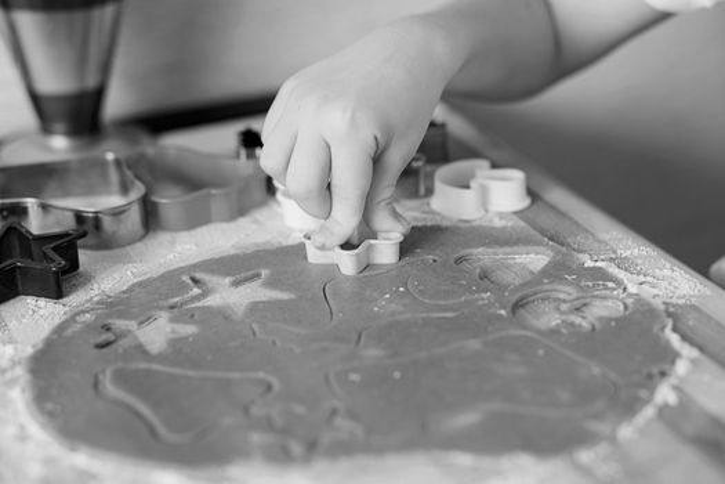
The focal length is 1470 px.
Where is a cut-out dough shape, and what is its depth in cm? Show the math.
Location: (566, 310)
Edge pixels: (513, 309), (626, 310)
Apparent span = √((626 − 513)² + (310 − 309)²) = 113 px
Physical span ≈ 4.1 cm
Distance = focal length × physical span ÷ apparent span = 1470 × 4.1 ÷ 113 = 53.3 cm
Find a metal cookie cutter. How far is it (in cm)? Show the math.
Location: (196, 187)
Edge pixels: (134, 172), (265, 194)
Apparent span = √((265 − 134)² + (194 − 172)²) = 133 px
Physical span ≈ 5.7 cm
Distance = focal length × physical span ÷ apparent span = 1470 × 5.7 ÷ 133 = 63.0 cm
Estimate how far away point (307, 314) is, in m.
0.529
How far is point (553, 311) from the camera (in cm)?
53.2
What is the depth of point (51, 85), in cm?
63.1
